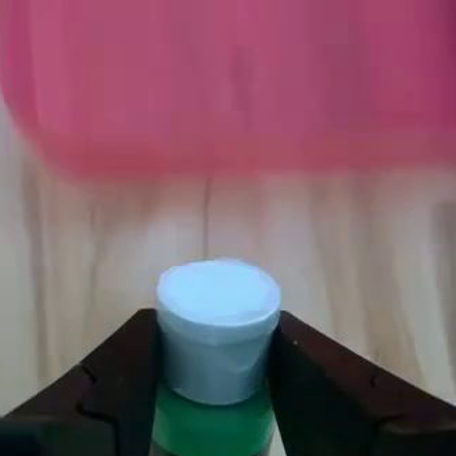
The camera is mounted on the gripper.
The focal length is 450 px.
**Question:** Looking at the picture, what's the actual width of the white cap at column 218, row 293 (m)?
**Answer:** 0.022 m

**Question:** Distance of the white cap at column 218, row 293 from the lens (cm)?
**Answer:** 9.3 cm

